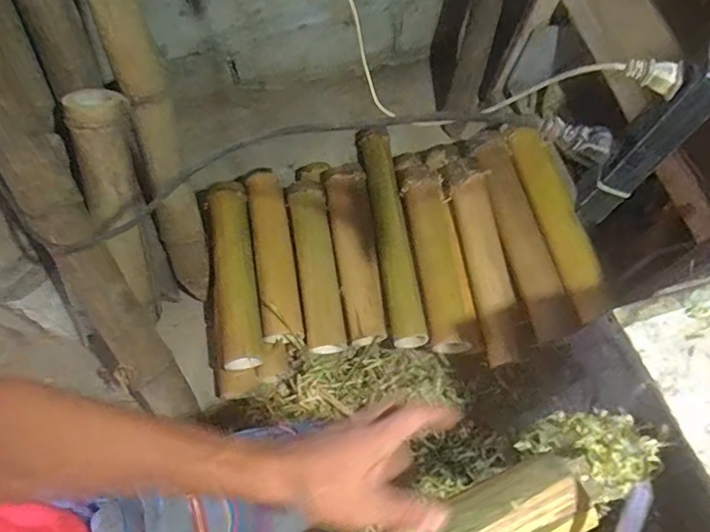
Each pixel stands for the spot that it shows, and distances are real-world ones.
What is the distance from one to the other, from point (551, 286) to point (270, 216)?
20.47 inches

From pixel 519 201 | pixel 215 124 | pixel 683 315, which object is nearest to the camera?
pixel 683 315

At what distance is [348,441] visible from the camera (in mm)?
406

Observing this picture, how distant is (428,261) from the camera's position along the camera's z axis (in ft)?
3.298

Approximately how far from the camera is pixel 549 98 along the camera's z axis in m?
1.131

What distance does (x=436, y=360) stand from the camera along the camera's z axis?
1011 millimetres

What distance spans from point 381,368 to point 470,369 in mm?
168

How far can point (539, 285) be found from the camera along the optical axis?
968mm

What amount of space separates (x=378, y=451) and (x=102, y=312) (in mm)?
528

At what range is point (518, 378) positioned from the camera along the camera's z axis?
0.963 metres

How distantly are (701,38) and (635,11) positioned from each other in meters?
0.119

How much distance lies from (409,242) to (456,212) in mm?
105

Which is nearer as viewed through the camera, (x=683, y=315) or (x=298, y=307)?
(x=683, y=315)

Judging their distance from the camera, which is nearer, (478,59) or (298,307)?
(298,307)

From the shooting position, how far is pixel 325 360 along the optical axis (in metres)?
0.958

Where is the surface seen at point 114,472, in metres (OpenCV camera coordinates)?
(-0.172, 0.148, 0.367)

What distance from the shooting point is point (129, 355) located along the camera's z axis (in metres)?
0.801

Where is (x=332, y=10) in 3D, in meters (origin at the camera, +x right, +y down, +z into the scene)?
(-0.048, -0.522, 1.080)

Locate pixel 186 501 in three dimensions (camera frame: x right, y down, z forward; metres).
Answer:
(-0.151, 0.212, 0.464)

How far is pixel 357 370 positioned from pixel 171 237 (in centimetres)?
39.9

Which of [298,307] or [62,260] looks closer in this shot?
[62,260]

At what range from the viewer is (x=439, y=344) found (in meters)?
0.936

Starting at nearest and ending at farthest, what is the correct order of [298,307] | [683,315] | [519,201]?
[683,315]
[298,307]
[519,201]
